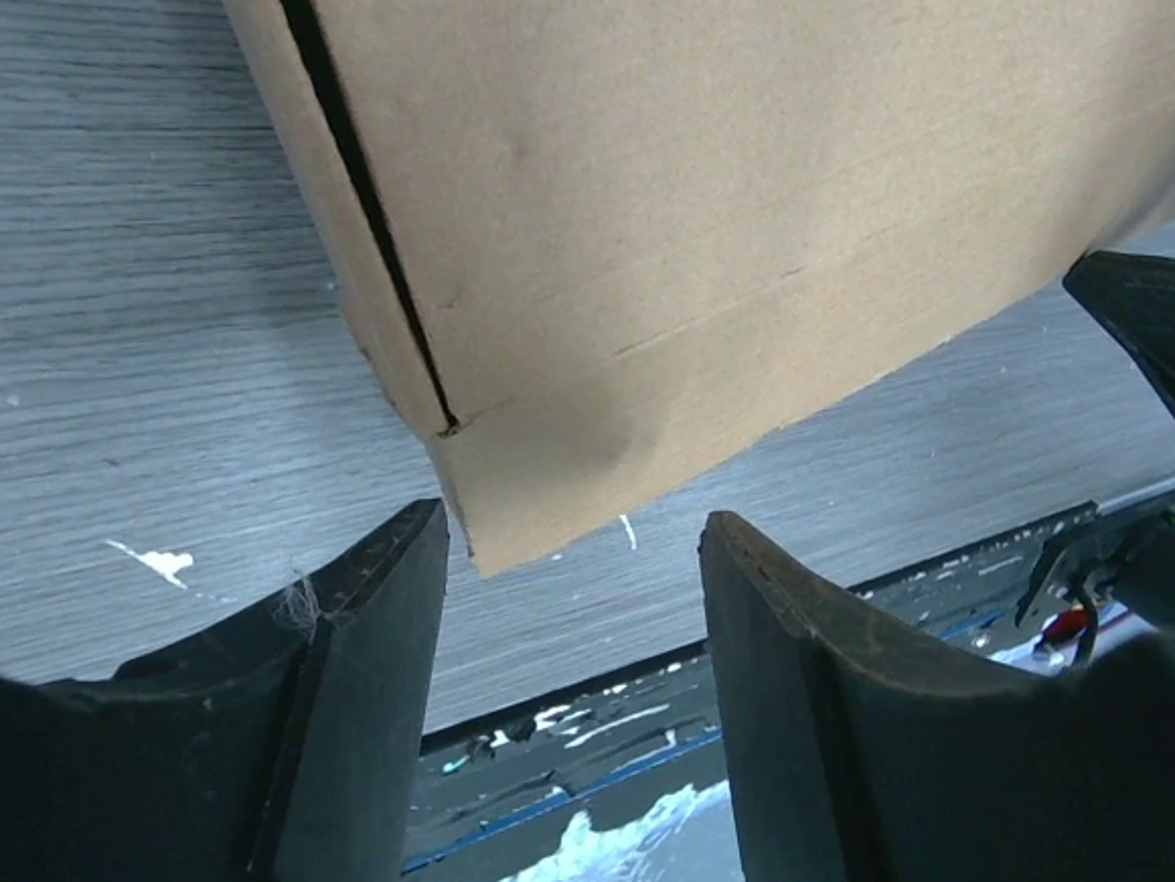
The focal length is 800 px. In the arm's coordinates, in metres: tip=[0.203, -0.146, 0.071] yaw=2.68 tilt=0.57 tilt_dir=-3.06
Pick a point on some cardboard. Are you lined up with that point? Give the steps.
Cardboard: at (651, 189)
Spot straight below the gripper: (555, 497)
Gap right in the picture: about 0.014 m
Gap up in the picture: about 0.059 m
Picture right, in the arm's axes = (cos(yaw), sin(yaw)) = (cos(2.68), sin(2.68)) = (-0.895, 0.445)
Picture up, in the arm's axes = (-sin(yaw), cos(yaw)) = (-0.445, -0.895)
Move = gap right * picture right + gap up * picture up = 0.014 * (-0.895, 0.445) + 0.059 * (-0.445, -0.895) = (-0.039, -0.047) m
Goal = tip + move = (0.203, -0.146) + (-0.039, -0.047) = (0.164, -0.193) m
Distance to move = sqrt((-0.039)^2 + (-0.047)^2) = 0.061 m
Lined up (within 0.02 m)? 0.061 >= 0.02, so no
